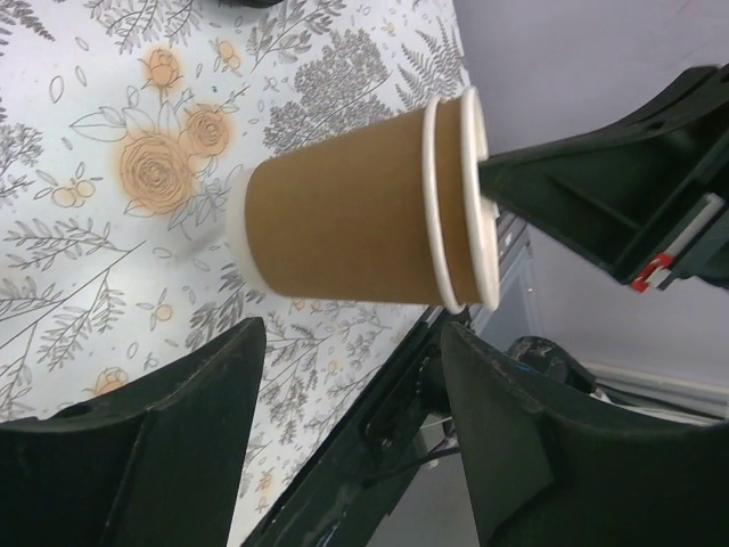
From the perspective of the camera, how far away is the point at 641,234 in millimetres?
198

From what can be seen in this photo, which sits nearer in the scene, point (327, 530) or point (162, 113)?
point (162, 113)

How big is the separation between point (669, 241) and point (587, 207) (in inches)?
1.42

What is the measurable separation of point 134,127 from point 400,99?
24.2 centimetres

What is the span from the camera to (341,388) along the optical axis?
368 mm

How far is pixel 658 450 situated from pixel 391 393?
0.38 m

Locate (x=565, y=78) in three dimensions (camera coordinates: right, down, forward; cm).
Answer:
(22.6, -21.4, 47.5)

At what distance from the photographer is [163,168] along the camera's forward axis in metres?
0.24

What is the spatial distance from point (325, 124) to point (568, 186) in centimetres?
19.1

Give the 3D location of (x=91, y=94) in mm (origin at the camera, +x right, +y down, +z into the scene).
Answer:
(-129, -90, 216)

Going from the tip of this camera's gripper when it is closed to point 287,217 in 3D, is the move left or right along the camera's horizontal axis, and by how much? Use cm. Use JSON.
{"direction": "left", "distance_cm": 2.5}

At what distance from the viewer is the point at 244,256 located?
0.19 metres

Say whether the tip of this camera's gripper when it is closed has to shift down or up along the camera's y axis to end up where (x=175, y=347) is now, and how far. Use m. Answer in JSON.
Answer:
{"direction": "down", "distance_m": 0.022}

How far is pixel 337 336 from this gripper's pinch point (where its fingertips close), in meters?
0.21

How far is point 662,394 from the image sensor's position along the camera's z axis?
62.2cm

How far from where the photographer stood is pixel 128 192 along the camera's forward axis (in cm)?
23.2

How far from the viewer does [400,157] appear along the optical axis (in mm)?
151

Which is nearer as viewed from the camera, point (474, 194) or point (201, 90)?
point (474, 194)

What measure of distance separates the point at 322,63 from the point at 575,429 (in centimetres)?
32.4

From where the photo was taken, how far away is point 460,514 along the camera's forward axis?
546 millimetres

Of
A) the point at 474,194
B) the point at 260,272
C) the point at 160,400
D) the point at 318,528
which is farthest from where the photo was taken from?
the point at 318,528

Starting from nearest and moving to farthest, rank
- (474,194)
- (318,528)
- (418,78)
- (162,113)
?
1. (474,194)
2. (162,113)
3. (318,528)
4. (418,78)

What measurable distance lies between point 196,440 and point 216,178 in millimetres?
209

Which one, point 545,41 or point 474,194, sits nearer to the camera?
point 474,194

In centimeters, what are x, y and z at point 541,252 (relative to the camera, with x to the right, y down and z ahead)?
(26.9, -3.6, 64.3)

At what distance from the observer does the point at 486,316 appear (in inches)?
22.07

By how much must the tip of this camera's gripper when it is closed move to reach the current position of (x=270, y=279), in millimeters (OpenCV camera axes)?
(-35, -17, 43)
